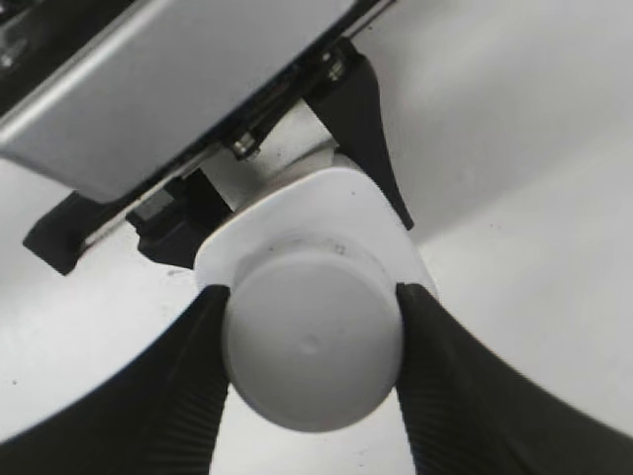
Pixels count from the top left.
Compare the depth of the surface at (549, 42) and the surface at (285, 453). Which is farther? the surface at (285, 453)
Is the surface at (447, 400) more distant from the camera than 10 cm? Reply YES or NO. NO
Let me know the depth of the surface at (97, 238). about 17.9 cm
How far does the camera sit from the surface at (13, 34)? about 7.3 cm
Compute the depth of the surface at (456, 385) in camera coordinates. about 7.7 cm
